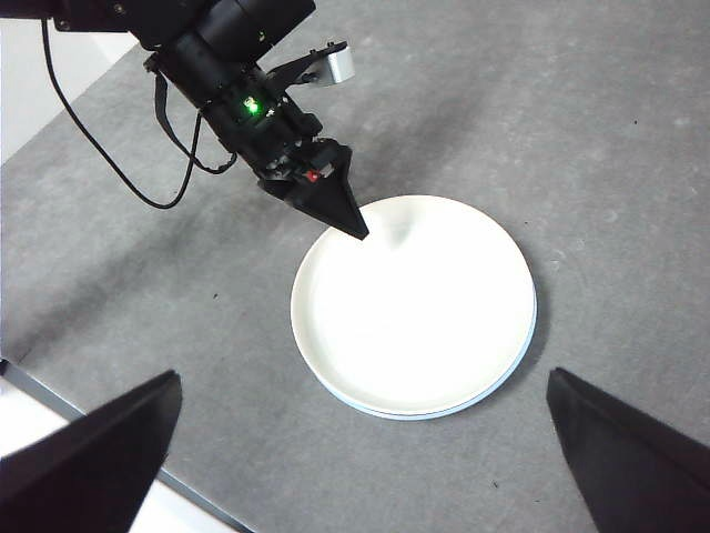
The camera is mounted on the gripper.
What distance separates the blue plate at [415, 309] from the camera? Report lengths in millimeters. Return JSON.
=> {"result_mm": 442}
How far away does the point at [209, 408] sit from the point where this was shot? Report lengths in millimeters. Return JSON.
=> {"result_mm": 437}
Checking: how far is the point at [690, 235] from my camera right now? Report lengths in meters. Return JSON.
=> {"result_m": 0.424}
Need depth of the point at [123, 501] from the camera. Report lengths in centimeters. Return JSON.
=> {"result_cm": 9.9}
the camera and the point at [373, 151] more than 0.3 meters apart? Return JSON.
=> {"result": true}
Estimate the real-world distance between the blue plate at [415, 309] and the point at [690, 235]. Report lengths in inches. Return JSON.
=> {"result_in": 9.4}
